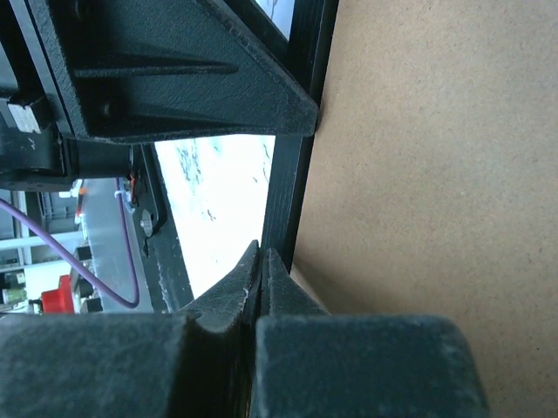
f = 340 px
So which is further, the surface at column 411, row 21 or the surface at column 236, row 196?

The surface at column 236, row 196

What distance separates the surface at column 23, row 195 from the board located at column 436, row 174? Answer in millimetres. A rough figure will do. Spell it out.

Two thousand seventy-four millimetres

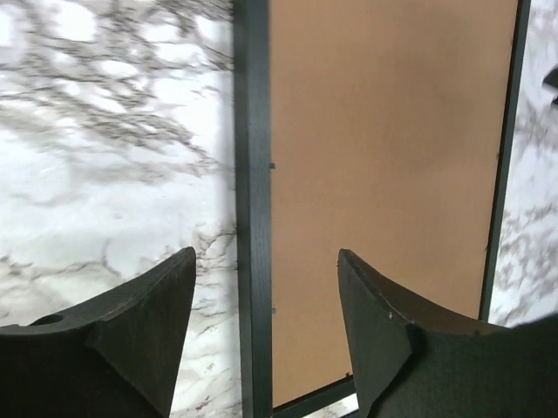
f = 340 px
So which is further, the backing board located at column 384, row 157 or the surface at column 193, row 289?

The backing board located at column 384, row 157

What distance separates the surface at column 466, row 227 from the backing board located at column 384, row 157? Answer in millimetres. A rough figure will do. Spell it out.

One hundred sixty-four millimetres

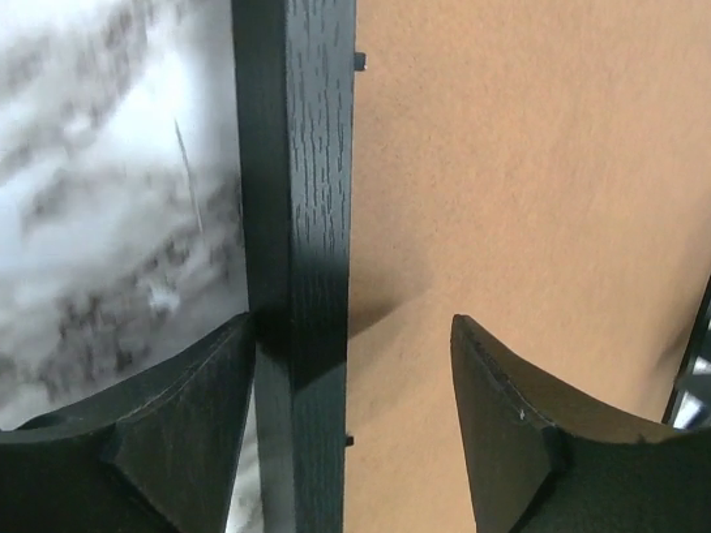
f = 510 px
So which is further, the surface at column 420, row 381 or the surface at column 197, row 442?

The surface at column 420, row 381

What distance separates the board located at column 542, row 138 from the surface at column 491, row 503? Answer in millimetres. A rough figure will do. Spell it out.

One hundred forty-two millimetres

